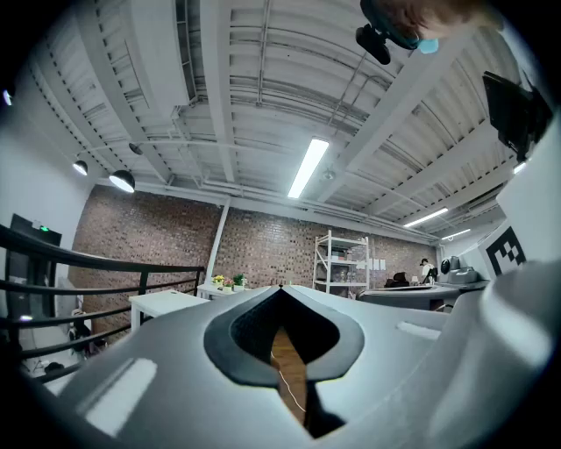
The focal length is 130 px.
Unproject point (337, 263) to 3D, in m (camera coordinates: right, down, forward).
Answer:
(1.155, 0.856, 2.511)

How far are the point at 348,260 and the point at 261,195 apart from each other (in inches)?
85.10

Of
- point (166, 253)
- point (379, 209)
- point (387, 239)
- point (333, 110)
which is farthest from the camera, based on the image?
point (387, 239)

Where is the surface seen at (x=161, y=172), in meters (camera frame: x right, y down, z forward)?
(-2.727, -1.136, 2.332)

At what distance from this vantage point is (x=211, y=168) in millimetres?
2562

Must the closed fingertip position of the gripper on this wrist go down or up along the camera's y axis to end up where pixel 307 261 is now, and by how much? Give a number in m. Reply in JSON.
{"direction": "down", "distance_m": 0.826}

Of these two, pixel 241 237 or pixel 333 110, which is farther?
pixel 241 237

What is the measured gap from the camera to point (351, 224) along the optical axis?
331.3 cm

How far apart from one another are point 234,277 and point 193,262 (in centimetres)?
122.6

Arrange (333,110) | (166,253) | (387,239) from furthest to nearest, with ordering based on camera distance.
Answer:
(387,239) → (166,253) → (333,110)

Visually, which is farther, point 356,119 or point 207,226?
point 207,226

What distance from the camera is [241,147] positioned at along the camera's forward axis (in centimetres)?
154.7

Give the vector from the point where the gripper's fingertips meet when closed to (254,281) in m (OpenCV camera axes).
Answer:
(-0.520, 1.148, 2.359)

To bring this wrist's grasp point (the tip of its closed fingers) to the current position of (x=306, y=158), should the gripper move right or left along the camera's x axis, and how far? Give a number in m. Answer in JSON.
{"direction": "right", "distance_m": 0.287}

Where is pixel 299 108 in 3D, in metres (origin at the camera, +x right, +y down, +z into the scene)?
(0.233, -1.396, 1.326)

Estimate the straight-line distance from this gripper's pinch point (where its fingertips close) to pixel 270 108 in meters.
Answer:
1.939

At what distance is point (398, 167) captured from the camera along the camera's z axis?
180.5 centimetres

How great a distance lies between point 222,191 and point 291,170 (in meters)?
1.626

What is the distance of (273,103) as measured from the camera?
130.1 cm

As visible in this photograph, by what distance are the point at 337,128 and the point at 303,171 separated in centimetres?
78.8

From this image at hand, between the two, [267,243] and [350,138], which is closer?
[350,138]

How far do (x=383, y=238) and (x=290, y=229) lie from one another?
2.954 meters

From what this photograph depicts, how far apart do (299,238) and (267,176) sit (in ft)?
4.966

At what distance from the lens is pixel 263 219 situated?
2928mm

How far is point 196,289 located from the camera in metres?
2.036

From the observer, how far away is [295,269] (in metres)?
2.695

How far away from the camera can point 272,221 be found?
9.689 ft
